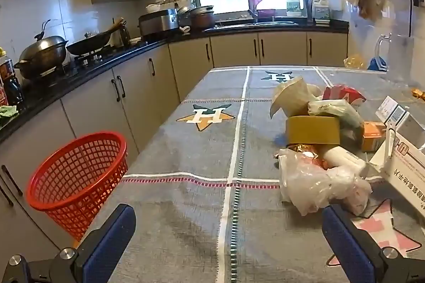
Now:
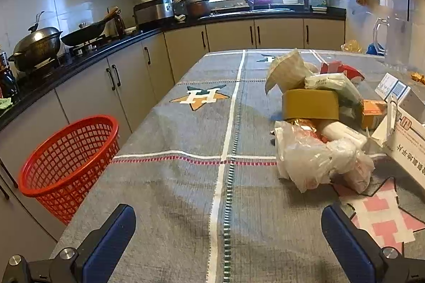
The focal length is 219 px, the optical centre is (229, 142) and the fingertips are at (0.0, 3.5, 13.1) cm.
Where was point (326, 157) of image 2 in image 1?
[326, 185]
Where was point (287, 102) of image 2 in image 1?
[290, 128]
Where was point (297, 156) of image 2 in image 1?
[299, 184]
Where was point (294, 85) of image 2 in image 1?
[298, 110]
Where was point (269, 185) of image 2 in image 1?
[273, 208]
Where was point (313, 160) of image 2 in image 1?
[313, 188]
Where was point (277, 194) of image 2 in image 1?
[280, 217]
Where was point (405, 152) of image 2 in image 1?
[401, 177]
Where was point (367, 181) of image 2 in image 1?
[364, 204]
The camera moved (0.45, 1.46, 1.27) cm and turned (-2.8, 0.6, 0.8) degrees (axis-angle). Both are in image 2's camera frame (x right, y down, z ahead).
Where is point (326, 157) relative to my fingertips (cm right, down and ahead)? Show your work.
In image 1: (326, 185)
Lens distortion: too large to triangulate
Depth ≈ 15.6 cm
Right of the camera ≈ 7.5 cm
Down from the camera ≈ 1.2 cm
From the fingertips = (right, down, depth) - fingertips = (7.5, 1.2, 15.6) - (0.0, 3.5, 13.1) = (7.5, -2.3, 2.5) cm
Would the fingertips close on that exact spot? no
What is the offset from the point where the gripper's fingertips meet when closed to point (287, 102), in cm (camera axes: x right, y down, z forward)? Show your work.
In image 1: (290, 128)
Lens distortion: too large to triangulate
Depth ≈ 23.2 cm
Right of the camera ≈ 6.4 cm
Down from the camera ≈ -4.3 cm
From the fingertips = (right, down, depth) - fingertips = (6.4, -4.3, 23.2) - (0.0, 3.5, 13.1) = (6.4, -7.8, 10.1) cm
Would the fingertips close on that exact spot? no
